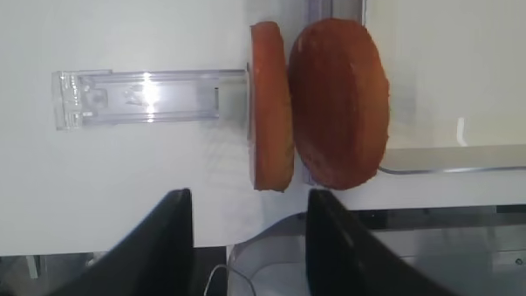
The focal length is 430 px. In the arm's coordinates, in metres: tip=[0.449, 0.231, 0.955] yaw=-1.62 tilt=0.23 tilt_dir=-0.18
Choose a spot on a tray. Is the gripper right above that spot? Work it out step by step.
Tray: pixel (443, 9)
Going straight down, the gripper lands at: (241, 127)
Error right in the image ≈ 0.137 m
Error up in the image ≈ 0.068 m
Image right, in the arm's axes = (cos(yaw), sin(yaw)) = (cos(-1.62), sin(-1.62)) = (-0.049, -0.999)
Image up, in the arm's axes = (-sin(yaw), cos(yaw)) = (0.999, -0.049)
Move = error right × image right + error up × image up = 0.137 × (-0.049, -0.999) + 0.068 × (0.999, -0.049) = (0.061, -0.140) m
Goal = tip + move = (0.449, 0.231) + (0.061, -0.140) = (0.510, 0.091) m
Distance to move = √(0.061² + (-0.140)²) = 0.153 m
Lined up (within 0.02 m)? 0.153 ≥ 0.02, so no
